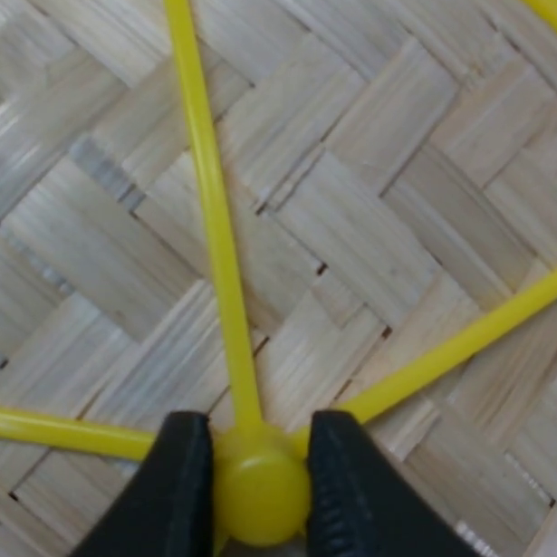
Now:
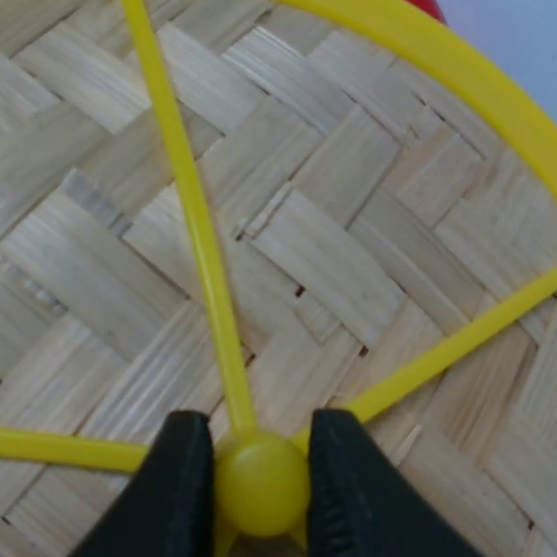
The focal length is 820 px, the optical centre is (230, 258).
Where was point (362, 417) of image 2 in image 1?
moved
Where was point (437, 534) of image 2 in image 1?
on the gripper
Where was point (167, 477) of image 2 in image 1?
on the gripper
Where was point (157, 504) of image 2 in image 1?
on the gripper
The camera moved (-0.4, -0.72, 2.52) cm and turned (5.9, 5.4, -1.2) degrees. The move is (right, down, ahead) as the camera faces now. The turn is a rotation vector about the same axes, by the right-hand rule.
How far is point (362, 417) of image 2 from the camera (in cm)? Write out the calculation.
Match in image 1: it moved, so can't triangulate
Depth ≈ 12.1 cm
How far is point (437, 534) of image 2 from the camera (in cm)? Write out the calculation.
Match in image 1: it moves with the camera, so can't triangulate
Depth ≈ 8.2 cm
